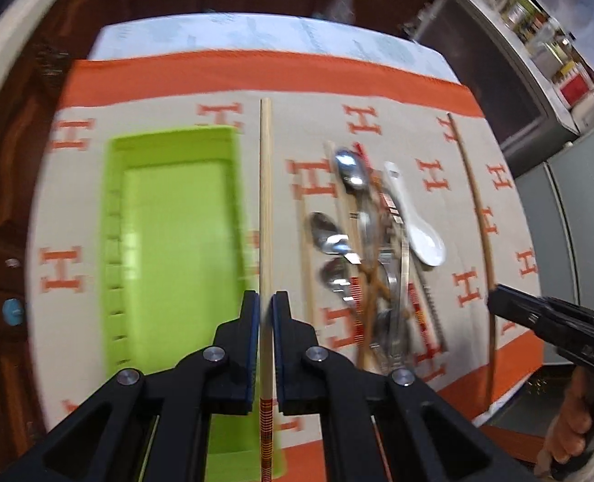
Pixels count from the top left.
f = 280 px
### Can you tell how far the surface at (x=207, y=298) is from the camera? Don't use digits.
Twenty-three centimetres

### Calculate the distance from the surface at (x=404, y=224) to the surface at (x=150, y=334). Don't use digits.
Twenty-seven centimetres

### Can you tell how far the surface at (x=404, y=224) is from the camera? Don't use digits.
Twenty-nine centimetres

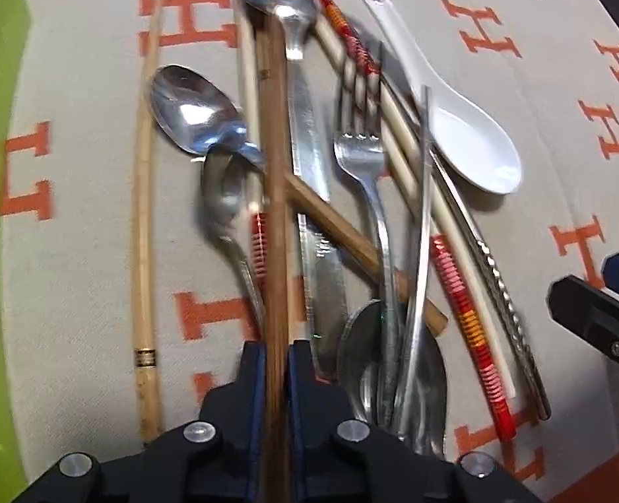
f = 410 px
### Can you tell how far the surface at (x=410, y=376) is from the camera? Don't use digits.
Thirteen centimetres

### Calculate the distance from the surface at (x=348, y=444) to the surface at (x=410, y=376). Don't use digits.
Seven centimetres

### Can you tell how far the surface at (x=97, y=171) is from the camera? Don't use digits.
Fourteen centimetres

